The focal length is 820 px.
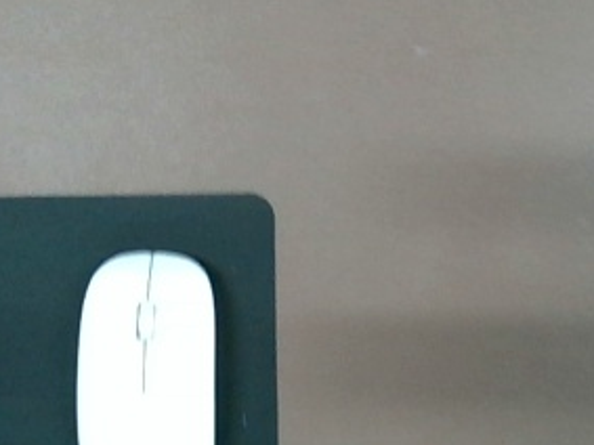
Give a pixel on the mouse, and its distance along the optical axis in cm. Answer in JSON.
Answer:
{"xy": [145, 376], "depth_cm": 34.9}

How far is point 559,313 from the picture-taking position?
35.7 centimetres

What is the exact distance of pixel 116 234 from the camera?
1.177 ft

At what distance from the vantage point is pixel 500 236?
1.162 ft

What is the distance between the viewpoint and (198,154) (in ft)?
1.163

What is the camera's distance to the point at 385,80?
13.74 inches

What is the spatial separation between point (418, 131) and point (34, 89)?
16.7 cm

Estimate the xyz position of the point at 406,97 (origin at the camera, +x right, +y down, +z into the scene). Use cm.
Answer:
(4.7, -5.4, 34.9)

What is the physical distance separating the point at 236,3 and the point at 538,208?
0.159 m

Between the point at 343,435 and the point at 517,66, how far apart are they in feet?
0.589

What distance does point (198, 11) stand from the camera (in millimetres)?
348

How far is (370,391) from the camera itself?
36.2cm

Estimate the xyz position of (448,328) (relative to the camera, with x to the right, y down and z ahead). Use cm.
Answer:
(6.7, 4.7, 35.9)

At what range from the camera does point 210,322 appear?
349 mm
